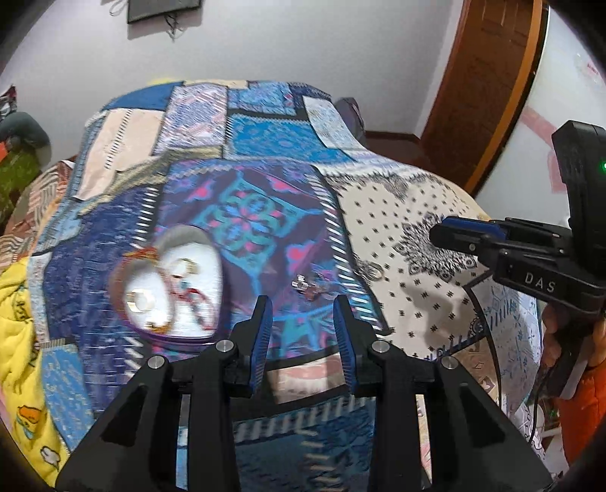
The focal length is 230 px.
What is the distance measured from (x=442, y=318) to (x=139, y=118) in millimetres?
702

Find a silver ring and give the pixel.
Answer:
(373, 271)

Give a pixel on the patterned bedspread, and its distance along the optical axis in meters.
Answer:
(265, 182), 0.258 meters

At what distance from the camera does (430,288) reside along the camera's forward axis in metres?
0.211

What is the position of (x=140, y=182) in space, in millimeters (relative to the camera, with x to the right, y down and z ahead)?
(-207, -77, 234)

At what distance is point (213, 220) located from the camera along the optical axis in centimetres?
21.7

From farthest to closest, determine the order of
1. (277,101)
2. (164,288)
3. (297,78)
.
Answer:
(297,78), (277,101), (164,288)

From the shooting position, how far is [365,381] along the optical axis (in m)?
0.063

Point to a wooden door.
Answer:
[489,83]

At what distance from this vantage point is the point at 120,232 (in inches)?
7.34

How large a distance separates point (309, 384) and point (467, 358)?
0.156 m

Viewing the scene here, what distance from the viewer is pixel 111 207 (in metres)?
0.199

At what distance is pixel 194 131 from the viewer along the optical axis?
45.1cm

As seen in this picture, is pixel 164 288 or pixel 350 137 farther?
pixel 350 137

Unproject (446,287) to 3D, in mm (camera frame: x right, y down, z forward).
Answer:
(145, 45, 202)

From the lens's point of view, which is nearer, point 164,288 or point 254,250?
point 164,288

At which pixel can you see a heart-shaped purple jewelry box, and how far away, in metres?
(170, 288), 0.151 metres

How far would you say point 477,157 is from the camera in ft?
4.366

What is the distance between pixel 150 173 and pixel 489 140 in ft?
6.343

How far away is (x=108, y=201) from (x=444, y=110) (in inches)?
87.29

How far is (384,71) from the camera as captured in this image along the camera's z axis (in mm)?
1295

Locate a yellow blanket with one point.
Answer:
[18, 340]
